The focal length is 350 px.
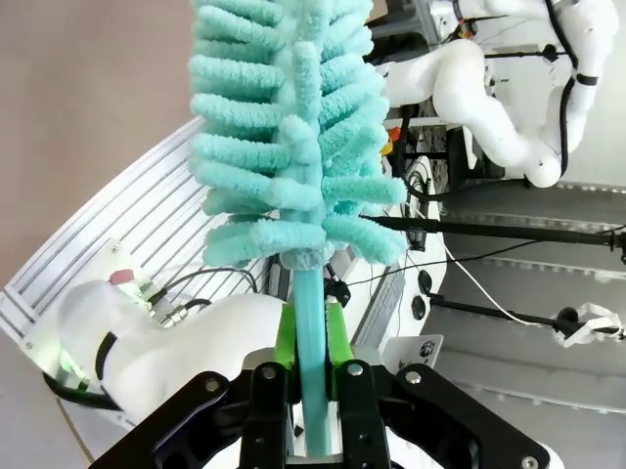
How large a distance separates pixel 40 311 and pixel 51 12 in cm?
40.6

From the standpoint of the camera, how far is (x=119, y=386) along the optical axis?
0.296 m

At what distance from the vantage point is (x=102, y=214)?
1.577 ft

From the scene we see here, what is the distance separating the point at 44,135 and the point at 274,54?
342 millimetres

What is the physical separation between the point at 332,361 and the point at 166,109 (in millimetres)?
412

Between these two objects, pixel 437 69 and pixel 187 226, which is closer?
pixel 187 226

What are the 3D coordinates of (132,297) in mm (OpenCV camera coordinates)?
(-293, 93, 516)

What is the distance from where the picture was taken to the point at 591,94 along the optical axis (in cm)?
56.5

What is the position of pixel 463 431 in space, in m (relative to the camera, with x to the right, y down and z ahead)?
(0.040, 0.051, 0.080)

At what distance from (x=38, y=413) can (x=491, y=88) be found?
306.6 centimetres

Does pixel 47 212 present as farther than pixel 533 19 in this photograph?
No

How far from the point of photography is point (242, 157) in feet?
0.311

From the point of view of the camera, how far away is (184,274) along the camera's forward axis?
612mm

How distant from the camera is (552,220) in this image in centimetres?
299.6

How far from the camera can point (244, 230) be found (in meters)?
0.101

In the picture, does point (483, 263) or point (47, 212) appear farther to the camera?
point (483, 263)

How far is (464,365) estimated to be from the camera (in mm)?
2373
